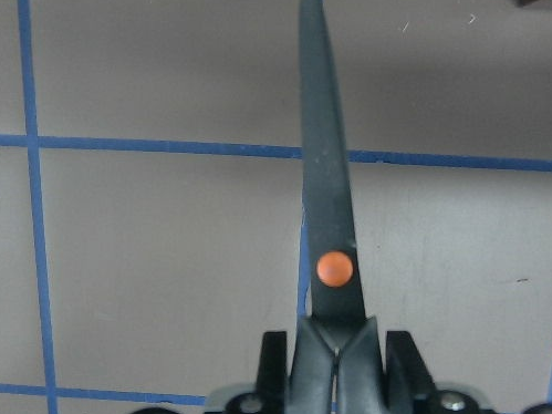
Query: Tell me the distance from the camera to the surface at (x=287, y=399).
Result: Roughly 14.0 centimetres.
Query: How far back from the lens is the surface at (x=31, y=158)?
Result: Roughly 46.2 centimetres.
Query: So is the surface at (x=533, y=348) further from the camera than 90 centimetres, would you say? Reply YES or NO.
Result: NO.
Query: the surface at (x=347, y=41) or the surface at (x=257, y=396) nearer to camera
Result: The surface at (x=257, y=396).
Query: Work out how far the surface at (x=365, y=29) is from the camera's viewpoint.
Result: Roughly 41.9 centimetres.
